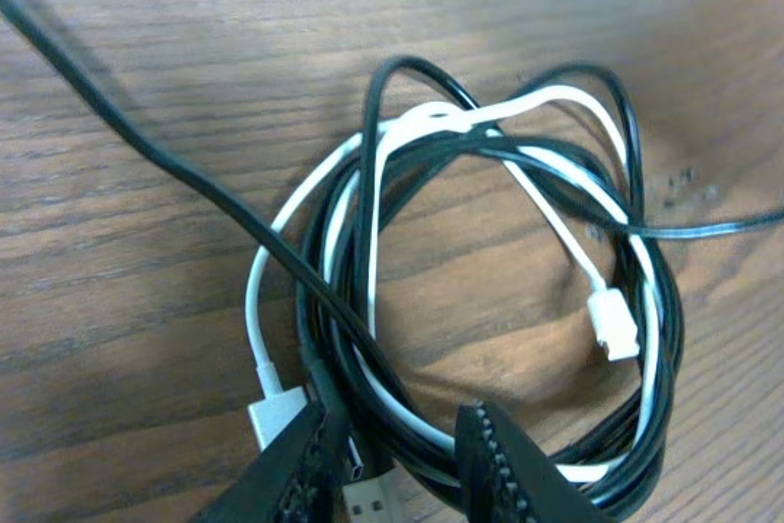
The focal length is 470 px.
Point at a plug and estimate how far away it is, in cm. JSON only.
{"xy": [609, 311], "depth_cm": 15.1}
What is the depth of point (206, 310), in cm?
12.0
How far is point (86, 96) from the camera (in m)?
0.130
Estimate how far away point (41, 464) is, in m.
0.098
